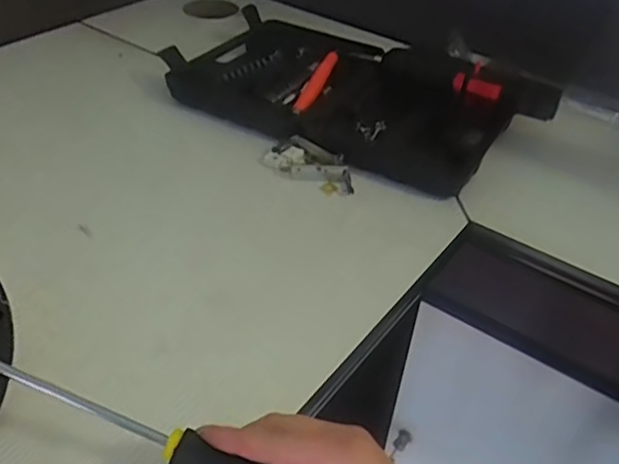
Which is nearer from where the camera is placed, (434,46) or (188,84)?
(188,84)

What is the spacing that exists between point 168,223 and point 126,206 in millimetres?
58

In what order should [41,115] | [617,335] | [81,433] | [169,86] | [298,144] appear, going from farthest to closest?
1. [41,115]
2. [169,86]
3. [298,144]
4. [617,335]
5. [81,433]

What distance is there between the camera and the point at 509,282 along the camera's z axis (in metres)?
0.525

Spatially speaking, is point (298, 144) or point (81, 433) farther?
point (298, 144)

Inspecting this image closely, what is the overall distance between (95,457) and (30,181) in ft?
1.457

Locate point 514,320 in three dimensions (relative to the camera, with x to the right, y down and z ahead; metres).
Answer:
(0.199, 0.086, 0.563)

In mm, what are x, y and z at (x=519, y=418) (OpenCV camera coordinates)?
(215, 191, 587)

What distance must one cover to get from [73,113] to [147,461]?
48.2 centimetres

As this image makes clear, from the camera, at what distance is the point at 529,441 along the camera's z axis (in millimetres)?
581

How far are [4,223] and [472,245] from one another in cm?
50.7

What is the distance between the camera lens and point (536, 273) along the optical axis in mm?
493

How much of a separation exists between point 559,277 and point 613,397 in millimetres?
160

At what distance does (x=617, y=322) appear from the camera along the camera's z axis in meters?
0.473

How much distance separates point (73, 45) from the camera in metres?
0.772

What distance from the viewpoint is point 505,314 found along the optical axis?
1.851 feet

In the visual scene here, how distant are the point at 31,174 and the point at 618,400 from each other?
66.5cm

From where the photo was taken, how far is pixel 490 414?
0.623m

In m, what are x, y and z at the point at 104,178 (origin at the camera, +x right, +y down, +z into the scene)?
(-0.230, -0.059, 0.663)

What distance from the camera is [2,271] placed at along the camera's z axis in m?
0.649

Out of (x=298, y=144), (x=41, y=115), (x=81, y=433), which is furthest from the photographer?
(x=41, y=115)

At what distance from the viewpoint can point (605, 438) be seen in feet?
1.754

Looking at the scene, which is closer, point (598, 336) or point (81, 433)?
point (81, 433)
